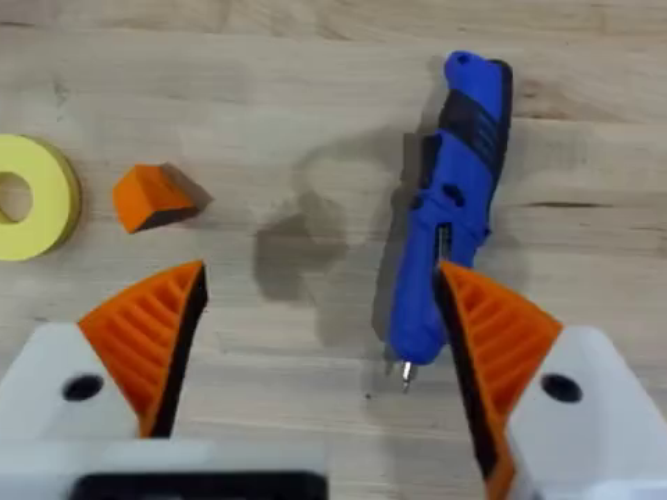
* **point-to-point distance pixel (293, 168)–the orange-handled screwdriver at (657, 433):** not in frame
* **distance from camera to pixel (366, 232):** 36.7 cm
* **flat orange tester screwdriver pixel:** not in the image
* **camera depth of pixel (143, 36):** 34.4 cm
